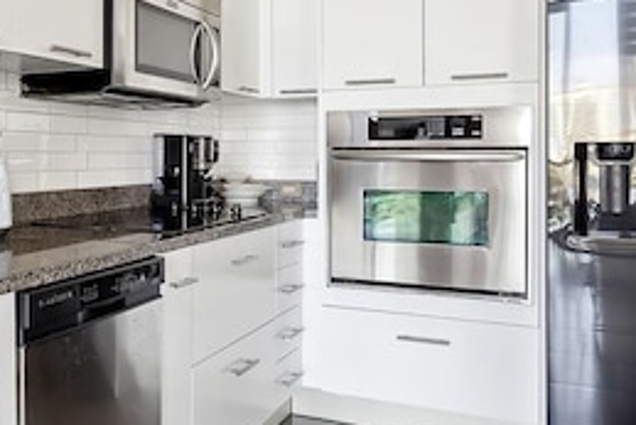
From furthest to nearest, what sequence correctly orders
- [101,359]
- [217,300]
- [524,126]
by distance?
[524,126] > [217,300] > [101,359]

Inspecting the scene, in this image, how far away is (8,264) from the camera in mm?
1509

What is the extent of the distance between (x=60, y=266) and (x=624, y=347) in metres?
2.03

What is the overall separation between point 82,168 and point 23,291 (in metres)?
1.41

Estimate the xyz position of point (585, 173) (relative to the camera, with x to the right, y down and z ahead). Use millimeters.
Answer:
(882, -145, 2745)

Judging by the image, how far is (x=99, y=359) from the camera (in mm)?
1669

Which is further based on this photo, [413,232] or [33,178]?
[413,232]

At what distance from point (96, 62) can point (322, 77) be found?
3.99ft

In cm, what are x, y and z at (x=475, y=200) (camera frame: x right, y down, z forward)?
(58, -6, 302)

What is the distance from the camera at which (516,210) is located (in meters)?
2.99

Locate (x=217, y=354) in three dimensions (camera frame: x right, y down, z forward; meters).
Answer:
(-0.35, 0.48, 2.41)

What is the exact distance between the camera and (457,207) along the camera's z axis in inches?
119

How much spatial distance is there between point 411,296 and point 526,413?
588 mm

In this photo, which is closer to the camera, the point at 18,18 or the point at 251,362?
the point at 18,18

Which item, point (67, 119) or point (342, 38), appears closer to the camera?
point (67, 119)

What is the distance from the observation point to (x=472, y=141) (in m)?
3.01

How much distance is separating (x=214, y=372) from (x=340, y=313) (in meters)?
0.91

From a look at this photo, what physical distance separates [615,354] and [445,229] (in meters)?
0.70

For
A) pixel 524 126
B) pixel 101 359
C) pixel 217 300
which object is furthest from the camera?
pixel 524 126

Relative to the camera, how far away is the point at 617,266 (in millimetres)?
2740

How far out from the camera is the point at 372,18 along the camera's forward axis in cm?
309

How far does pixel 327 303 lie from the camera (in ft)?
10.5

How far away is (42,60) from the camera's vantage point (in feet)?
6.62
